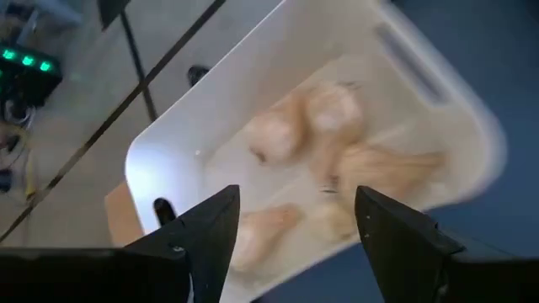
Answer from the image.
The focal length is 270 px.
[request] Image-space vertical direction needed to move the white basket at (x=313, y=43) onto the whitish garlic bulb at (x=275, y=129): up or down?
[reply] Down.
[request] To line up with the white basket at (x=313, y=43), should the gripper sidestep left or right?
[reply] Right.
